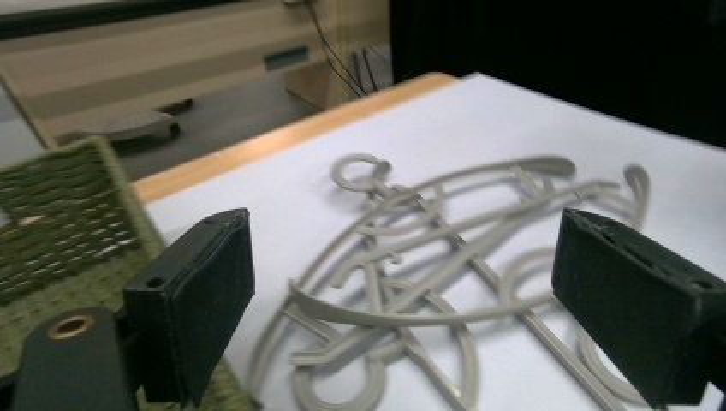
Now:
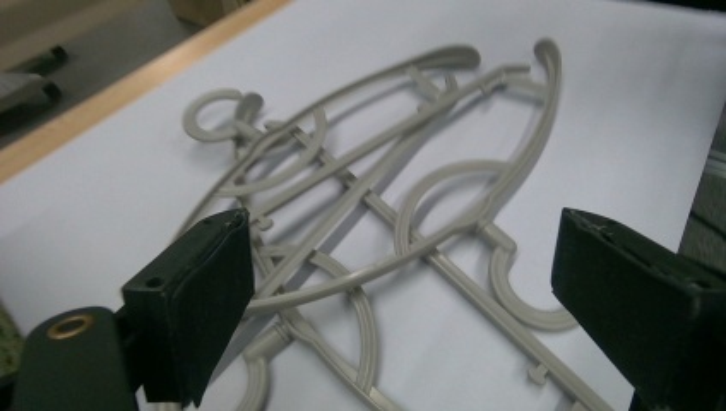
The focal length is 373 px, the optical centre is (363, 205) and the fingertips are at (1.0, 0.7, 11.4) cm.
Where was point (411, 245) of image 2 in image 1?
[511, 302]
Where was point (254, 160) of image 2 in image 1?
[385, 211]
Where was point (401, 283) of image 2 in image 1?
[499, 332]
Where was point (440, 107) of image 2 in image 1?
[538, 202]
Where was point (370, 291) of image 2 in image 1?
[473, 332]
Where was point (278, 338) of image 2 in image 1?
[396, 349]
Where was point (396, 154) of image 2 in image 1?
[499, 231]
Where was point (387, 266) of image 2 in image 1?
[487, 314]
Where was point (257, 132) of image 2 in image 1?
[389, 191]
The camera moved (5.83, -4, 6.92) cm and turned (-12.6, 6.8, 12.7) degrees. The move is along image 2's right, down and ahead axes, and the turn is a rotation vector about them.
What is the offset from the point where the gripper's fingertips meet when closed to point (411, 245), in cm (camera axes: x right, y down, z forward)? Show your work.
Same point in image 1: (511, 302)
Lens distortion: small
Without the rotation = (511, 302) rotated by (12.6, -6.8, -12.7) degrees = (467, 189)
Shift in x = 467 - 411 = 56 px
Pixels from centre = 467 - 363 = 104 px
Depth = (focal length * move right - pixels from centre * move ahead) / shift = (373 * 5.83 - 104 * 6.92) / 56 = (2174.59 - 719.68) / 56 = 1454.91 / 56 = 26.0 cm
Right of the camera = (x - centre x) * depth / focal length = (411 - 363) * 26.0 / 373 = 3.3 cm
Down from the camera = (y - centre y) * depth / focal length = (245 - 205) * 26.0 / 373 = 2.8 cm
From the fingertips = (right, down, depth) - fingertips = (3.3, 2.8, 26.0) - (1.0, 0.7, 11.4) = (2.3, 2.1, 14.6) cm
Between the fingers? no
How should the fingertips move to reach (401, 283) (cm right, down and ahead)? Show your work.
Same point in image 1: (499, 332)
Lens distortion: small
Without the rotation = (499, 332) rotated by (12.6, -6.8, -12.7) degrees = (460, 218)
Shift in y = 218 - 283 = -65 px
Pixels from centre = 218 - 205 = 13 px
Depth = (focal length * move down - pixels from centre * move ahead) / shift = (373 * (-4) - 13 * 6.92) / (-65) = (-1492 - 89.96) / (-65) = -1581.96 / (-65) = 24.3 cm
Right of the camera = (x - centre x) * depth / focal length = (401 - 363) * 24.3 / 373 = 2.5 cm
Down from the camera = (y - centre y) * depth / focal length = (283 - 205) * 24.3 / 373 = 5.1 cm
From the fingertips = (right, down, depth) - fingertips = (2.5, 5.1, 24.3) - (1.0, 0.7, 11.4) = (1.5, 4.4, 12.9) cm
Between the fingers? no
